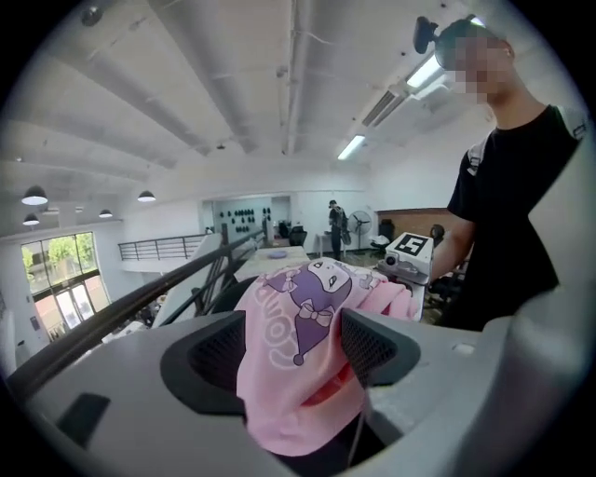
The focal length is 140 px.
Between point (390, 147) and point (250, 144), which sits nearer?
point (390, 147)

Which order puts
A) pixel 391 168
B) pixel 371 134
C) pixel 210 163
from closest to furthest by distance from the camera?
pixel 371 134 → pixel 391 168 → pixel 210 163

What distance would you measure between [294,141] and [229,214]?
3.406 m

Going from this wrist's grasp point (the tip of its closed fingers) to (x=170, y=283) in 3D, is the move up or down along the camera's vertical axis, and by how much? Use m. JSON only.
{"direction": "down", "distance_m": 0.184}

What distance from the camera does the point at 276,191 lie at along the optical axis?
443.4 centimetres

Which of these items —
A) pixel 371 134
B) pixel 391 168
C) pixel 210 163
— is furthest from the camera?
pixel 210 163

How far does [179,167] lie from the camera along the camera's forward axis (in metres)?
3.822

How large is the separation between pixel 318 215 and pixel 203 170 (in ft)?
14.014

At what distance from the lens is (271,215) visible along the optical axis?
4.945 meters

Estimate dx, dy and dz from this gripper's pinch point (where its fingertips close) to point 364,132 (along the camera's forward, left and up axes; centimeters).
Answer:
(261.0, -162.2, 267.8)

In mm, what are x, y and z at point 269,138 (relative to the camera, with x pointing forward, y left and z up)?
(3435, 783, 2914)

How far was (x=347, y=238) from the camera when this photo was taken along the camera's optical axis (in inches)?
138.50

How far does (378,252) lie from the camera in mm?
4023

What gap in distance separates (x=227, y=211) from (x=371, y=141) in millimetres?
5194

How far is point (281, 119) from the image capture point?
2468 mm

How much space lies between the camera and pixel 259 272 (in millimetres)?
1374

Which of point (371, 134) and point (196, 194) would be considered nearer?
point (371, 134)

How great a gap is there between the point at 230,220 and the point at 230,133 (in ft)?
9.766

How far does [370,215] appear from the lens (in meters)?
4.426

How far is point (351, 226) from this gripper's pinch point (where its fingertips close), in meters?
4.475

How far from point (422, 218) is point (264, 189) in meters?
4.582

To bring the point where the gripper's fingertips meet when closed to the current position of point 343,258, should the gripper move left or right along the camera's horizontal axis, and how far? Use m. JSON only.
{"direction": "right", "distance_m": 1.297}

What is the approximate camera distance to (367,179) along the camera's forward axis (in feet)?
14.594

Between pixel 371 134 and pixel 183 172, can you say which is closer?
pixel 371 134

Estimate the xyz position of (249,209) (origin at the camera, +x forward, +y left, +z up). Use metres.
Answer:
(4.955, 1.770, 1.170)

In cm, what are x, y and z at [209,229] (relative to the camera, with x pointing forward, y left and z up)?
(479.0, 327.9, 42.4)

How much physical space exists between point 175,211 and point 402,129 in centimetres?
720.8
